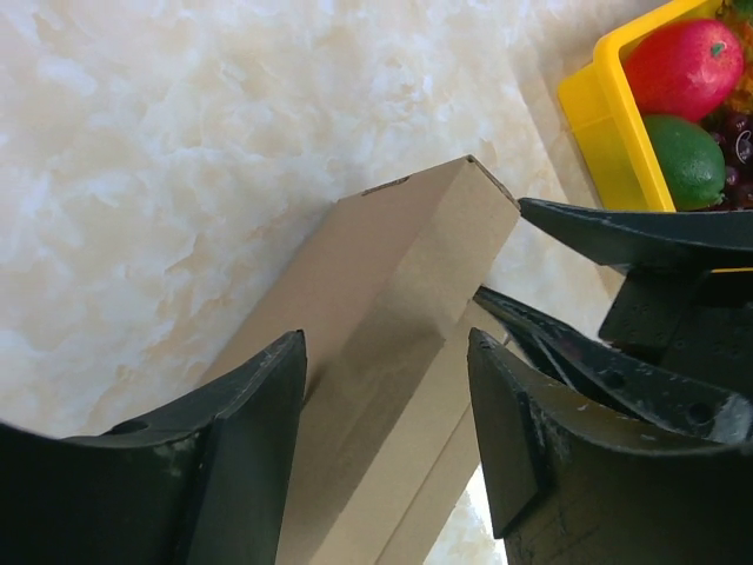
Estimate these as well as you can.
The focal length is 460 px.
The Euclidean distance from the gripper fingertips to the box located at column 378, row 288 is 1.9 centimetres.
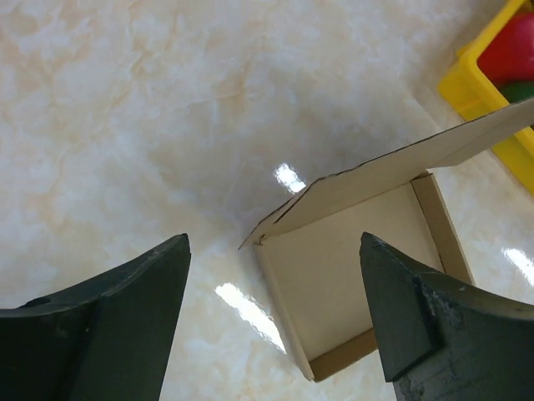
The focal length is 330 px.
The Euclidean distance from the gripper fingertips to the box located at column 306, row 242 is 18.7 centimetres.
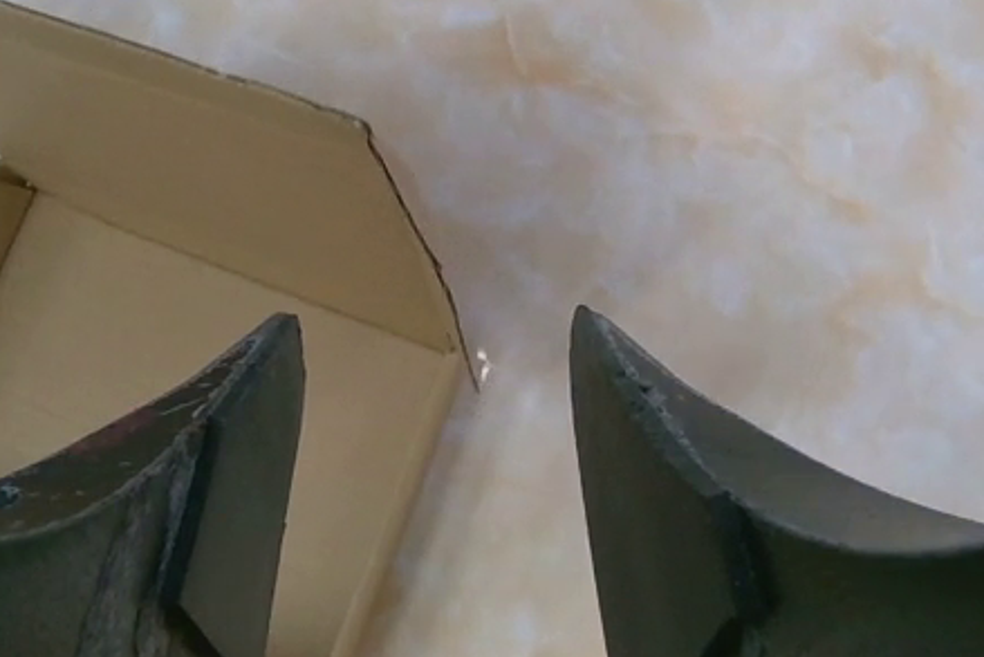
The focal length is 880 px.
The Euclidean distance from the gripper fingertips to the box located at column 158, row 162 is 11.6 centimetres.
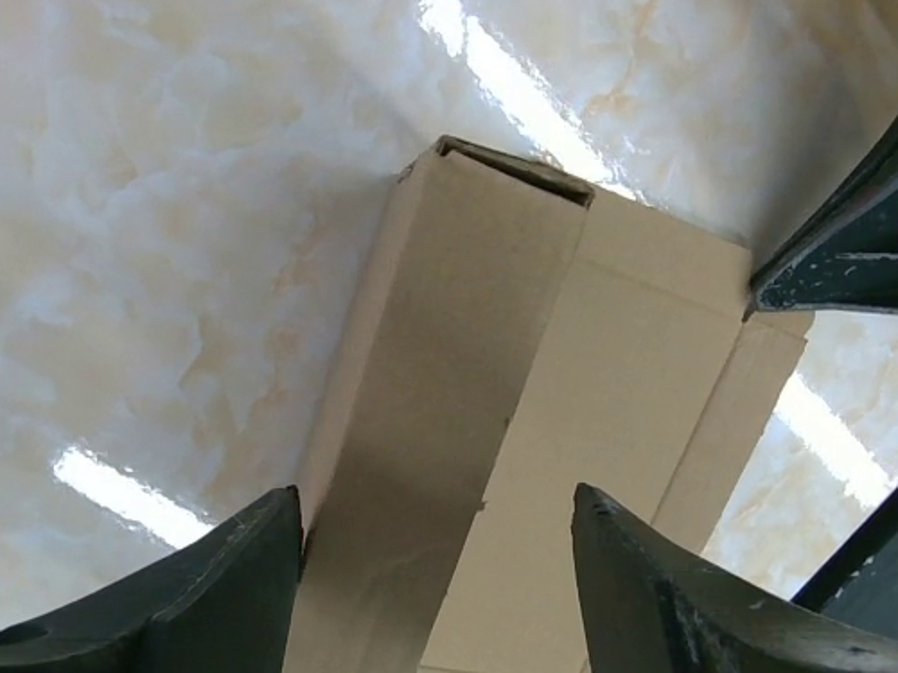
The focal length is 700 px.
The Euclidean distance from the gripper fingertips to the box located at column 521, row 338 is 4.1 centimetres.
